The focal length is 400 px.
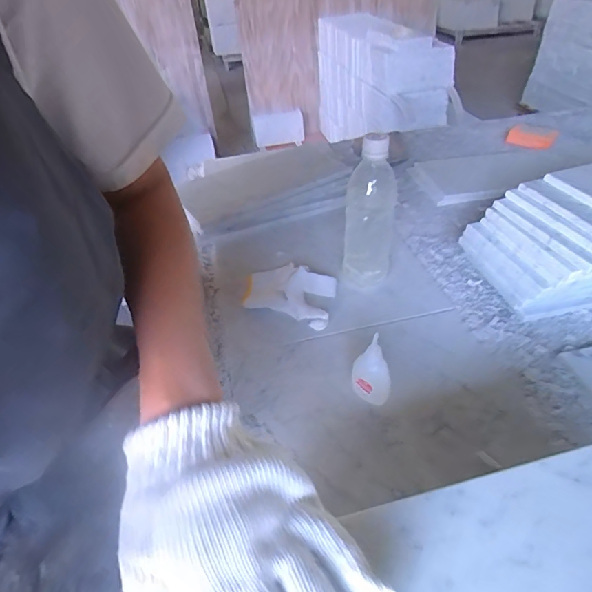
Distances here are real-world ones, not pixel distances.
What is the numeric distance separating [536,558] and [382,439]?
0.17 metres

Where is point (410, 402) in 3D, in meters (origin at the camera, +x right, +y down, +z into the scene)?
(0.124, 0.115, 0.433)

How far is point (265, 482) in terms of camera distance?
214 mm

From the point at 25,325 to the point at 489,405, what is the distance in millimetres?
431

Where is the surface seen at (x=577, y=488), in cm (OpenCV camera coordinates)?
(18.5, 12.7, 26.3)

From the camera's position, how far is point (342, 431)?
1.360ft

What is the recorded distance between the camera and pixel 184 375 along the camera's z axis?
24.7cm

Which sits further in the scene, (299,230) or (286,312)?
(299,230)

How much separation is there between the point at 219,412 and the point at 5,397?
0.11m

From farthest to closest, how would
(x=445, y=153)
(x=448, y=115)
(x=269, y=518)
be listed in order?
(x=448, y=115) → (x=445, y=153) → (x=269, y=518)

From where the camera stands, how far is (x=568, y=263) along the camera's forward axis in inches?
18.00

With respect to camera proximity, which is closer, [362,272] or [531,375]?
[531,375]

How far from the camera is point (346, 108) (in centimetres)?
212.2

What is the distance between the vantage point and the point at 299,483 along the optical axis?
225mm

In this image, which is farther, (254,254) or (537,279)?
(254,254)

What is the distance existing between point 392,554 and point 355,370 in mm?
200

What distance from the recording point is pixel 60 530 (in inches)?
10.27

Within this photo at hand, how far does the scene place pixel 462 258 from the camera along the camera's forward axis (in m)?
0.62

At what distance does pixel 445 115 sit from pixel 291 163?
1199 mm

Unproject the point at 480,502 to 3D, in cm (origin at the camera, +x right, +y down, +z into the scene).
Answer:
(12.0, 13.4, 26.0)

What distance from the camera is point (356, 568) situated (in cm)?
20.0

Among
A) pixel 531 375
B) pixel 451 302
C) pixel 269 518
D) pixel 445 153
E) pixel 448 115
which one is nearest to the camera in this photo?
pixel 269 518

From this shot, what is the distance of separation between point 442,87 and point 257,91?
3.940 ft
